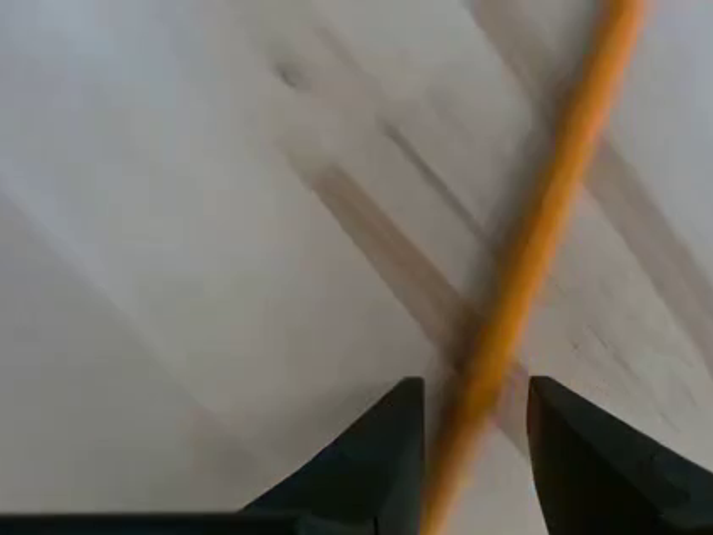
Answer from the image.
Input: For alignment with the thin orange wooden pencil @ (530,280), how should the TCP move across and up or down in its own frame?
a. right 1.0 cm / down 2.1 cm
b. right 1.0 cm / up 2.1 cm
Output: b
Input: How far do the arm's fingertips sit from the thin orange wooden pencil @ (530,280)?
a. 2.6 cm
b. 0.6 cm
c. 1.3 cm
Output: a
